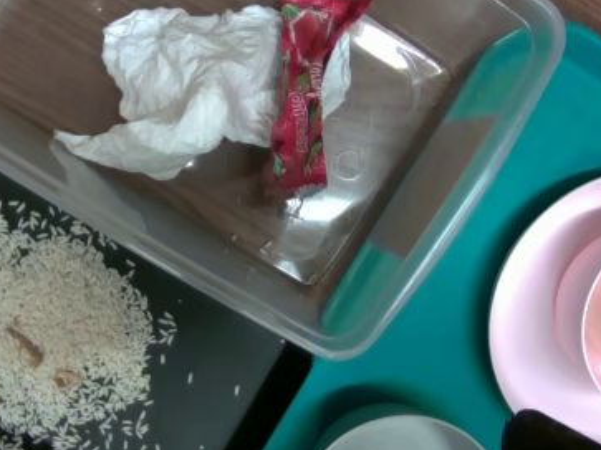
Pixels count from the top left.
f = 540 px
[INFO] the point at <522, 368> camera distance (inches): 13.7
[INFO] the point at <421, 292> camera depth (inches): 13.7
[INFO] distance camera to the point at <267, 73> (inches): 11.3
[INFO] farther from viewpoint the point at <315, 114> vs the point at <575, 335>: point at <575, 335>
